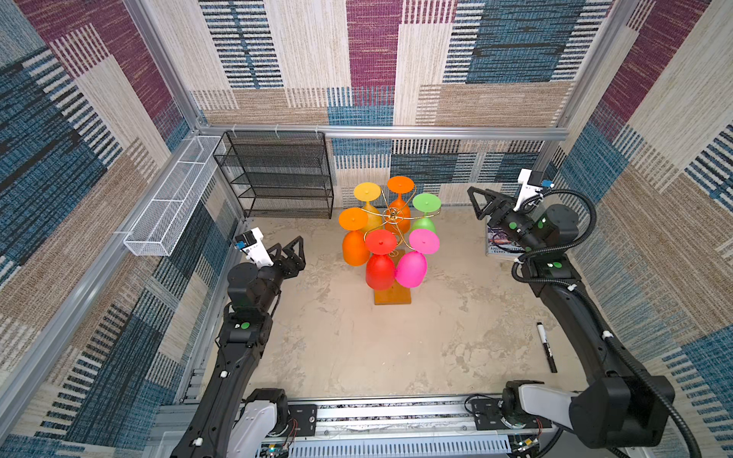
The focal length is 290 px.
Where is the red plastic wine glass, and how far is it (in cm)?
(380, 271), 75.8 cm
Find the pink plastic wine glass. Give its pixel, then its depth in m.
(410, 273), 0.784 m
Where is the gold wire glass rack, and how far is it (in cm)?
(393, 295), 96.1 cm
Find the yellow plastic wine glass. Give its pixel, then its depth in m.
(367, 192), 0.806 m
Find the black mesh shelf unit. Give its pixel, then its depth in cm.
(271, 174), 112.6 cm
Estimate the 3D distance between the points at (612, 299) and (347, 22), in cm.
102.8
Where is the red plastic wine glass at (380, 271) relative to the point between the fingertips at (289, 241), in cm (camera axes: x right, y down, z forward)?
23.3, 7.9, 1.5
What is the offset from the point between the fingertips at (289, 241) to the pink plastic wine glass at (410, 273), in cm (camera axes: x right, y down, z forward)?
31.6, 8.7, 4.1
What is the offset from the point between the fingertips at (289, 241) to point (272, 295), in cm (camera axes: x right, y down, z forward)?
-0.7, 11.5, -11.6
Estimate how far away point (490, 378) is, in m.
0.817
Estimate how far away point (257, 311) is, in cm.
56.6
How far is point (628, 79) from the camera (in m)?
0.734
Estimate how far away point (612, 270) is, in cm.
80.1
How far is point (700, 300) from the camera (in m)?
0.586
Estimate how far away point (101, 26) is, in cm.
62.3
